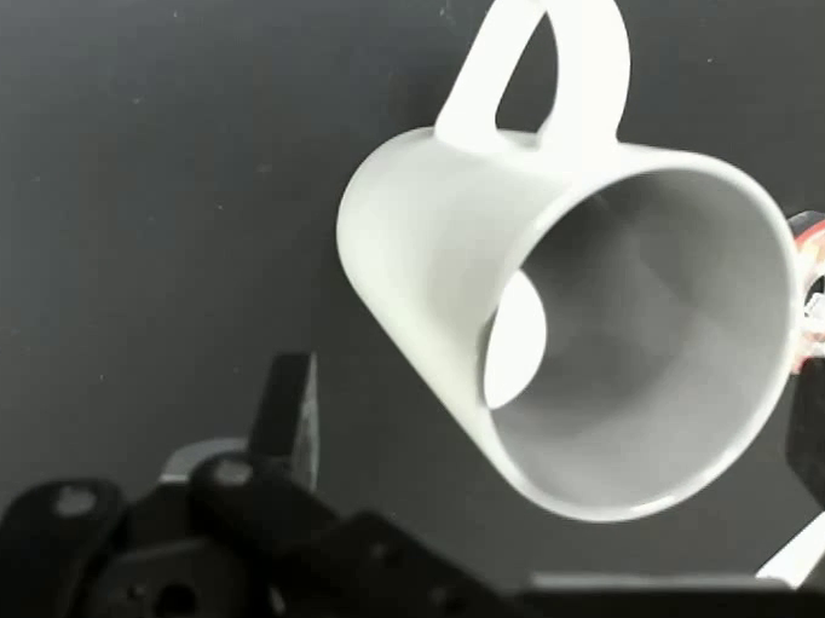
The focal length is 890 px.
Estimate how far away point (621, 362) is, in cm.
25.5
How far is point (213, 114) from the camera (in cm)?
27.5
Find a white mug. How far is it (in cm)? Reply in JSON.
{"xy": [567, 258], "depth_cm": 28.5}
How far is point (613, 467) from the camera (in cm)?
22.0
